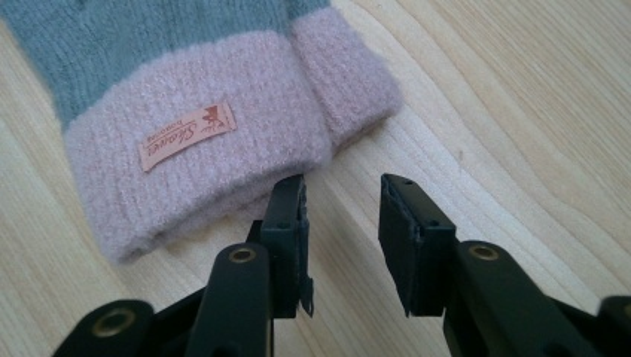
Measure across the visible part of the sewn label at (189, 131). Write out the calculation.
Real size ≈ 3.3 cm
Edges: (140, 156), (231, 112)
Size in the image = sqrt((231 - 140)^2 + (156 - 112)^2) = 101 px
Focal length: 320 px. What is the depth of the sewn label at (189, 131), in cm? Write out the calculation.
Distance = focal length * real size / size in the image = 320 * 3.3 / 101 = 10.5 cm
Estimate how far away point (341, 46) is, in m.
0.126
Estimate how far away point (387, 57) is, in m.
0.141
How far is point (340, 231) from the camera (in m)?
0.126
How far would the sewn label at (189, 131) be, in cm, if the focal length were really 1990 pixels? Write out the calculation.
Distance = focal length * real size / size in the image = 1990 * 3.3 / 101 = 65.0 cm
